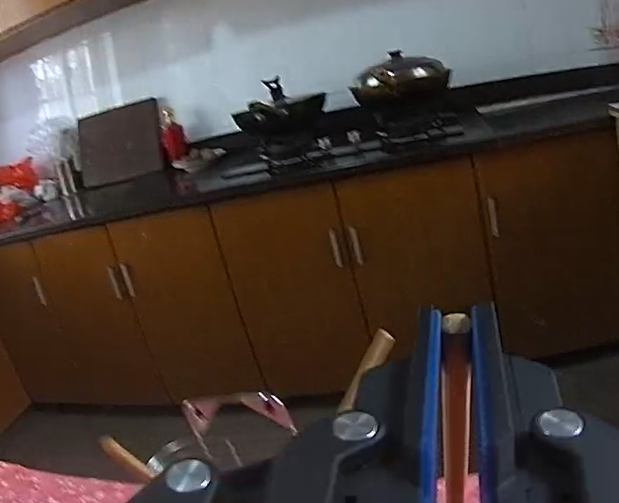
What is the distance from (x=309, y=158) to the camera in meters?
1.508

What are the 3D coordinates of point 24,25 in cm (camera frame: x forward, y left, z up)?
(167.4, 111.1, 75.9)

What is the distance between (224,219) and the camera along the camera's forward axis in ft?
4.887

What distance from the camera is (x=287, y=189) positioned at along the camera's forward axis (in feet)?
4.657

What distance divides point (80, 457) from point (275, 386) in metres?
0.756

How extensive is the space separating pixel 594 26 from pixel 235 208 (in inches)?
53.16

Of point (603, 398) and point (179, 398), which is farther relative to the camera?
point (179, 398)

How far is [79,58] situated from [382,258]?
155.0 cm

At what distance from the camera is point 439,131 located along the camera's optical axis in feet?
4.831

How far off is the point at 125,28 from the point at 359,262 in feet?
4.436

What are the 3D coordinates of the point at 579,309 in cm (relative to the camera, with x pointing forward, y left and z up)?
(138.8, -75.2, -17.9)

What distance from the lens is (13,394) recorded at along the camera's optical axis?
1907mm

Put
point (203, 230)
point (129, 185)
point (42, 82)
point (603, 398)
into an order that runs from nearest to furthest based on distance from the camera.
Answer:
point (603, 398), point (203, 230), point (129, 185), point (42, 82)

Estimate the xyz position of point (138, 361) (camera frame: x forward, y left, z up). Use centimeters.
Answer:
(175.5, 59.5, -37.3)

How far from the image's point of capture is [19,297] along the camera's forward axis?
1.792 m

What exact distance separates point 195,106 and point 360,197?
917 mm

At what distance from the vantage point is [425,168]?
4.347ft

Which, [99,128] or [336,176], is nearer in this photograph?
[336,176]

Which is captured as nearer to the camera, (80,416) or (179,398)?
(179,398)

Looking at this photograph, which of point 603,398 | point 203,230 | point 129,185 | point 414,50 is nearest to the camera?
point 603,398

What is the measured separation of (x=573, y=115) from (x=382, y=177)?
0.547 m

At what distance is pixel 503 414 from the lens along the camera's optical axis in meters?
0.074

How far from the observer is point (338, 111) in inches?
71.69
